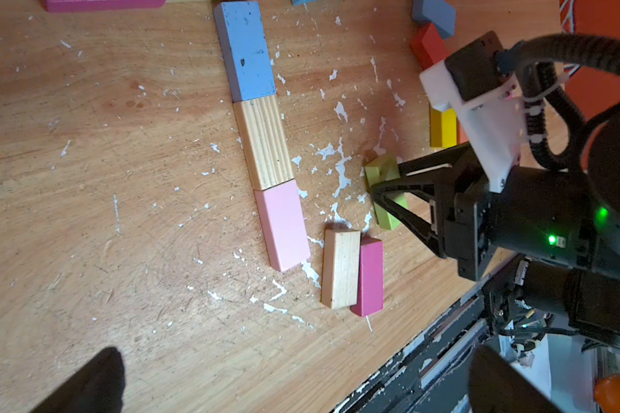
Q1. fingertips to the blue block at pixel (244, 49), forward component along the tool axis only? No need to be exact.
A1. 7 inches

Q2. Determine the lateral and vertical displacement of the end effector required to align it with the blue block at pixel (244, 49) in the gripper's own frame. No need to be exact.
A2. Left: 1 inch, up: 2 inches

Q3. What forward advance puts the fingertips level with the pale pink block at pixel (282, 226)? No need to be exact.
A3. 6 inches

